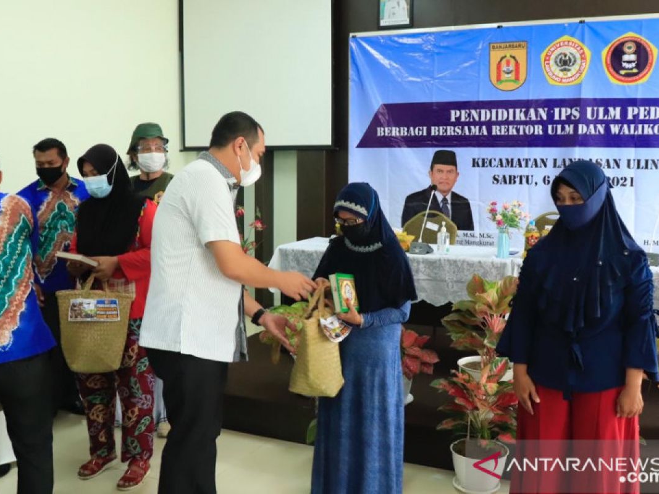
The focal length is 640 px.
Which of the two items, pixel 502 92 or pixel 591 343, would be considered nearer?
pixel 591 343

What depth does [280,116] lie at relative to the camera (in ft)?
18.9

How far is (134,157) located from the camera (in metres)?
3.67

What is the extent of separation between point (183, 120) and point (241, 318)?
14.4 ft

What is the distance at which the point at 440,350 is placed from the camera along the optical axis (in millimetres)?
4387

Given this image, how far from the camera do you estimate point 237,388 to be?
3.55 m

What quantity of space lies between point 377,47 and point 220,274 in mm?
4084

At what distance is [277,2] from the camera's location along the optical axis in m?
5.68

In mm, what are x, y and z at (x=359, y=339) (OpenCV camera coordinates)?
(107, 334, 2306)

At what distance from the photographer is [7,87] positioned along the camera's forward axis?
4.17 meters

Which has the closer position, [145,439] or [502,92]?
[145,439]

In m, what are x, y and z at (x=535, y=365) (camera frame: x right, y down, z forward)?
(0.63, 0.37, 1.97)

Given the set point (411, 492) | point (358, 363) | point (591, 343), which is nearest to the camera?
point (591, 343)

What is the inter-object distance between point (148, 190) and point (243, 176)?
1.53 m

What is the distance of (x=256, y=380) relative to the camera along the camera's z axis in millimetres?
3694

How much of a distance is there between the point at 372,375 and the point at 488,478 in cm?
82

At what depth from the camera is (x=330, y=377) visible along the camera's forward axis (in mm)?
2184

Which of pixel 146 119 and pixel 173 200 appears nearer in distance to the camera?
pixel 173 200

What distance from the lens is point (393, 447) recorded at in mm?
2315

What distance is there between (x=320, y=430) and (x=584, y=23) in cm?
409

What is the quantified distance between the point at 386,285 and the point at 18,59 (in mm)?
3288

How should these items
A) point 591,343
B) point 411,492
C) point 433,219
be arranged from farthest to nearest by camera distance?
point 433,219
point 411,492
point 591,343

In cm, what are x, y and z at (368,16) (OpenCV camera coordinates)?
(34, -202, 562)
